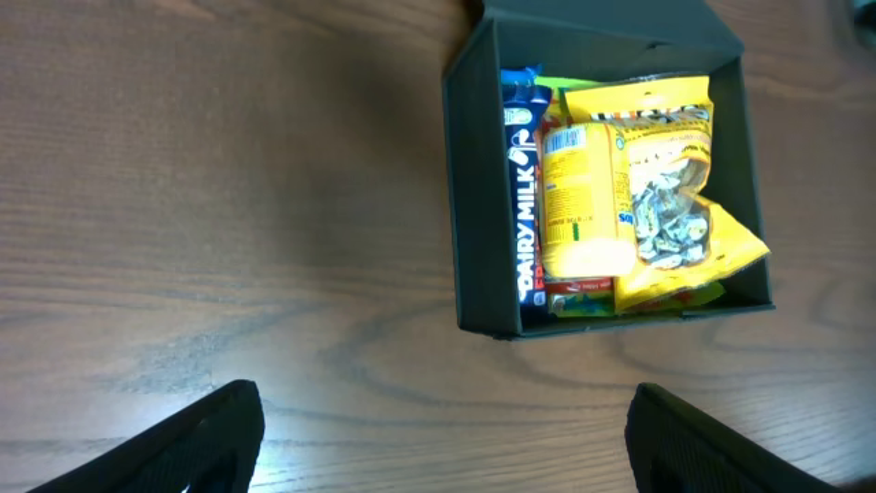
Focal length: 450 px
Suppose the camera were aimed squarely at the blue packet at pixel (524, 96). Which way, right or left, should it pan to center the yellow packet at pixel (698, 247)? right
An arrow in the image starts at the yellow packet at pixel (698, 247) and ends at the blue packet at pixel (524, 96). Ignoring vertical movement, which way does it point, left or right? left
